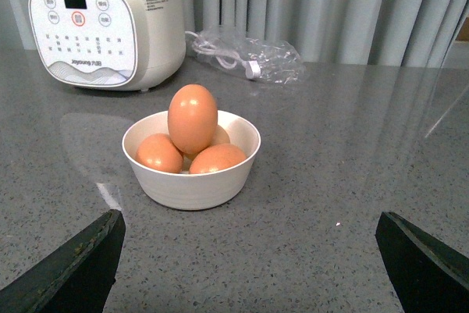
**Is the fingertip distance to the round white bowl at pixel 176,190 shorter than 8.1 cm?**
no

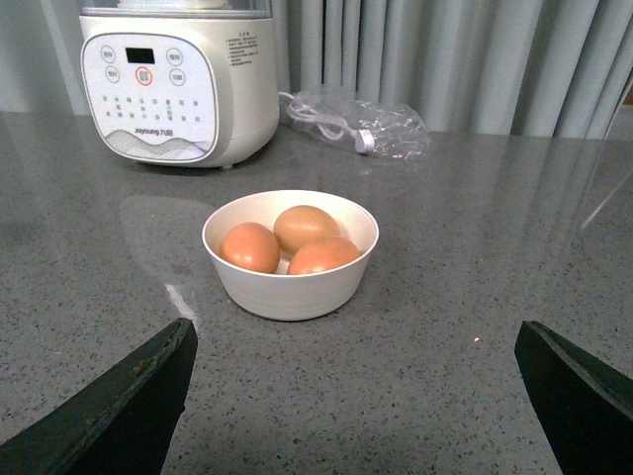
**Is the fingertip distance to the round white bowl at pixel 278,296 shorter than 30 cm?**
yes

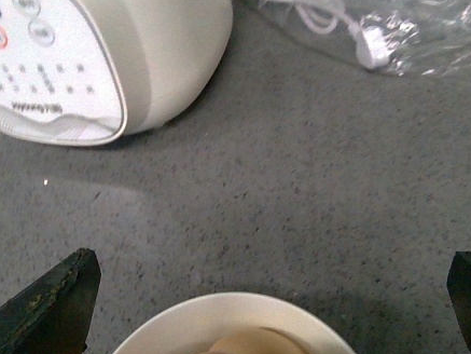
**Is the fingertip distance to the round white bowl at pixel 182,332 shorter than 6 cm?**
no

